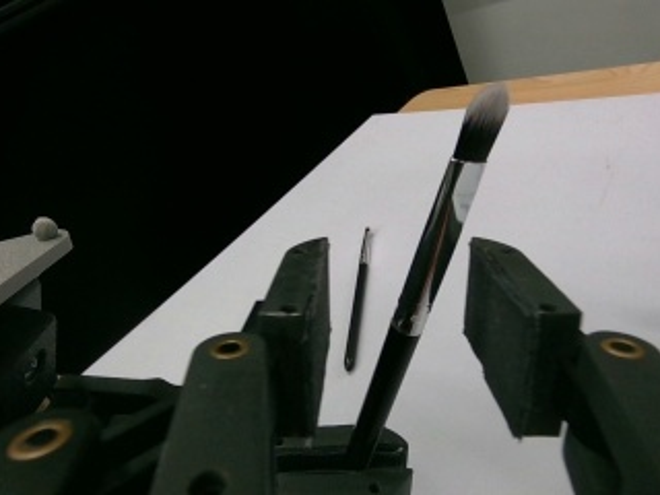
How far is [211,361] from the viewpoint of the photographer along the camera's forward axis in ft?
0.209

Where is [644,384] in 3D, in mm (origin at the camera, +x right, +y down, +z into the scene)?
(42, 18, 57)

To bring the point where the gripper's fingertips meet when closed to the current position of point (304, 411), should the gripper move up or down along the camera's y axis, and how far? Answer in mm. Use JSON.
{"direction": "down", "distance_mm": 21}

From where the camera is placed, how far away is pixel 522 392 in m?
0.074

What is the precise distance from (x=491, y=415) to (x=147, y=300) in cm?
96.5

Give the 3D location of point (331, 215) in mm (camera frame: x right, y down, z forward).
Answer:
(2, -33, 471)

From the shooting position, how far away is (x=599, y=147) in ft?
1.083

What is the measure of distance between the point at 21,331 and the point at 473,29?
68.24 inches

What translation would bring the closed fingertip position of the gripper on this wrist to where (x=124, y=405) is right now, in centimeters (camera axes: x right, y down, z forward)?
(-8.2, 4.4, 3.7)

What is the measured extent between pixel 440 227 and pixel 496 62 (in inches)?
68.16

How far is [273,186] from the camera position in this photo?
1.265 m

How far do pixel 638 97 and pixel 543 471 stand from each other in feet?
1.040

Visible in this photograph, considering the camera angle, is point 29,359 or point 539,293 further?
point 29,359

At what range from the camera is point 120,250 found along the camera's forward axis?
100.5 centimetres

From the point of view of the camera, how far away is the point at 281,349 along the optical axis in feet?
0.234

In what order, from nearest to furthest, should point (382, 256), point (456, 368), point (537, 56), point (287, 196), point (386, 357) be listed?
1. point (386, 357)
2. point (456, 368)
3. point (382, 256)
4. point (287, 196)
5. point (537, 56)

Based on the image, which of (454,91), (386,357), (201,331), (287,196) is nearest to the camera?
(386,357)

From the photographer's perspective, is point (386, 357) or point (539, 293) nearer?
point (539, 293)

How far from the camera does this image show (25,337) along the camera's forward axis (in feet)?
0.390

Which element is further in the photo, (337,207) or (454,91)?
(454,91)

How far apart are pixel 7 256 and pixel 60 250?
0.038 ft

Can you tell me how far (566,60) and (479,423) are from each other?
1528mm

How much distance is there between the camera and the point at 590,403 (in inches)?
2.39

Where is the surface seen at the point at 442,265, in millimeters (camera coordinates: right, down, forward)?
(22, 3, 88)

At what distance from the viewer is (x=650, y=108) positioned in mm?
333

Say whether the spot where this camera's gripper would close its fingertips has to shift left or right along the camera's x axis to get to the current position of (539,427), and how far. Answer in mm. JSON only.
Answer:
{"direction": "right", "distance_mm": 19}

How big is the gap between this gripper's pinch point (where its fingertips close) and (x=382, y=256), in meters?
0.259
